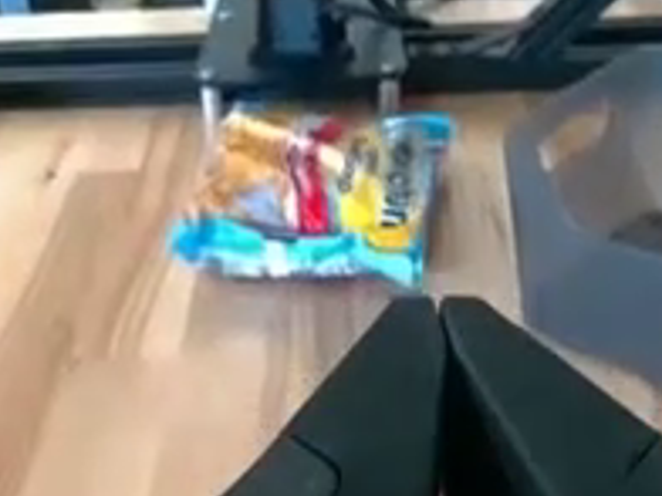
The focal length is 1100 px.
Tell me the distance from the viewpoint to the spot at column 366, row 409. The spot at column 366, row 409 sits about 3 in away.
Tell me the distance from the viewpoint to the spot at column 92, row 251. The spot at column 92, row 251 sits about 20 in away.
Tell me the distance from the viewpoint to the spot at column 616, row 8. The spot at column 616, row 8 sits about 28 in away.
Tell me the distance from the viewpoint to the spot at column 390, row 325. The spot at column 390, row 325 sits about 4 in away.
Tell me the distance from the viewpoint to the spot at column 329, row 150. The spot at column 329, row 150 sits about 20 in away.
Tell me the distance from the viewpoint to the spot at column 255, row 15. The spot at column 255, row 15 sits about 28 in away.
